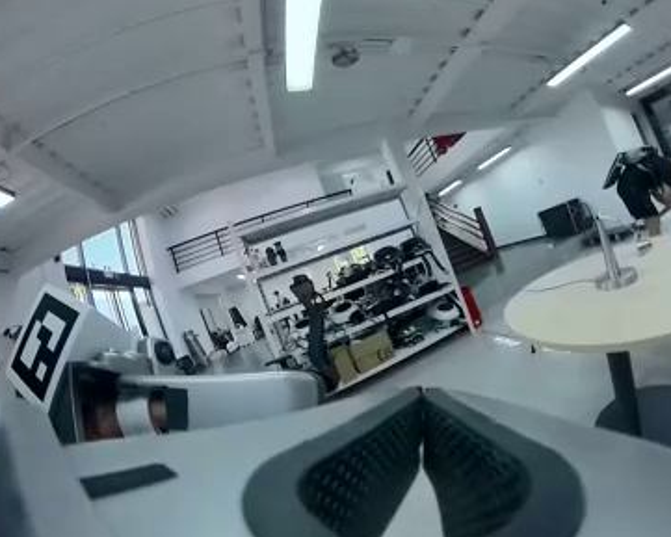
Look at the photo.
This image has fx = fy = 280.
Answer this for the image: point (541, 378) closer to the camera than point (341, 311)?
Yes
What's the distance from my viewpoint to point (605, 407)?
0.89m
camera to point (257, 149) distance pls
3.32m
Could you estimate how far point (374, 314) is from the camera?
2.91m
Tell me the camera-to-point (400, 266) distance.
2.82m
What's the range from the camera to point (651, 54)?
1.93m
